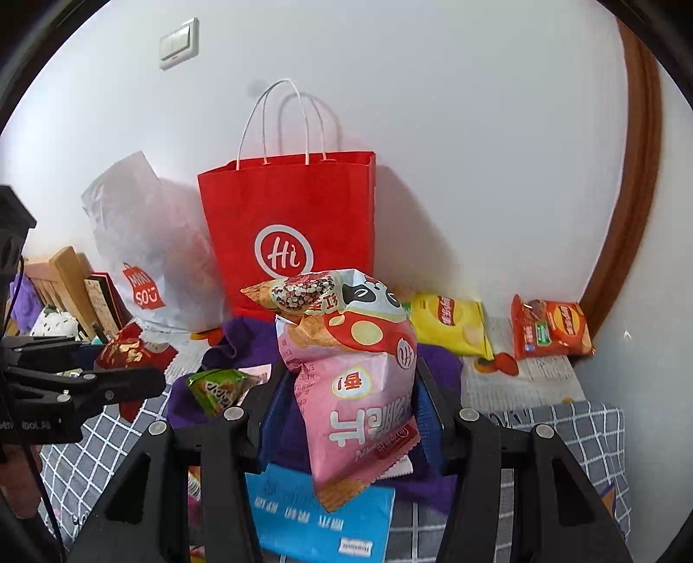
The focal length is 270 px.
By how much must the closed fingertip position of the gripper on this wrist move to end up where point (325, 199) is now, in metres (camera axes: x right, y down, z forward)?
(-0.031, -0.140, 0.148)

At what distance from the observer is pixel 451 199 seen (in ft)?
1.190

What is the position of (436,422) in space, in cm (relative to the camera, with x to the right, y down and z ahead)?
(2.6, 4.0, 7.4)

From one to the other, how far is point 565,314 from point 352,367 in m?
0.490

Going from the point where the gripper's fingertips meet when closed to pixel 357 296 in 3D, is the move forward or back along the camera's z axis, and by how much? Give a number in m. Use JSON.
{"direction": "back", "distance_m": 0.024}

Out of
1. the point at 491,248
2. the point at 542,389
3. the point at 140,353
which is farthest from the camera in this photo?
the point at 491,248

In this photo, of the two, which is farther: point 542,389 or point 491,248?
point 491,248

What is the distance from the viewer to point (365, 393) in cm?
8.5

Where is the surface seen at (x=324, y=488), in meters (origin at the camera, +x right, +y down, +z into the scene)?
(-0.010, 0.070, 0.077)

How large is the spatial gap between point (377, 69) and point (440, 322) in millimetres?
380

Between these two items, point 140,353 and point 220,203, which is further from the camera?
point 220,203

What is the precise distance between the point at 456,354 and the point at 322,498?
0.346 m

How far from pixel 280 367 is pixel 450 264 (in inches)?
15.12

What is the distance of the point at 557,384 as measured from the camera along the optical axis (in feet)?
1.065

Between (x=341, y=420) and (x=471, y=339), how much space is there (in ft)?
1.151

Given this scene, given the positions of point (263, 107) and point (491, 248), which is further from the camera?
point (491, 248)

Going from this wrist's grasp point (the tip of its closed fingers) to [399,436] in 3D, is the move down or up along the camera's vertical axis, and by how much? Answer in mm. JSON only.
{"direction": "down", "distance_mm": 20}

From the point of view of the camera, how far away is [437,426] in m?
0.073

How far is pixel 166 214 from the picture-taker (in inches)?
12.64

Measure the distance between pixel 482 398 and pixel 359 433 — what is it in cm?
31.2

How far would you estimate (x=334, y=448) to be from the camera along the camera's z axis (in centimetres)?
8.0

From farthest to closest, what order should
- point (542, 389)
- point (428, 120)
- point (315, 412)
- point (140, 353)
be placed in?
point (542, 389)
point (428, 120)
point (140, 353)
point (315, 412)

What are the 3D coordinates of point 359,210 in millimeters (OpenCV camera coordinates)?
(7, -90, 277)

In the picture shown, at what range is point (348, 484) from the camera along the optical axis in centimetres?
8.1

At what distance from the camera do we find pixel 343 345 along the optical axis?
0.309 ft

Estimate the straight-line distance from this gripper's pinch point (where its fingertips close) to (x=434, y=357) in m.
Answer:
0.253

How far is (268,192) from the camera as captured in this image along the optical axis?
28.4 centimetres
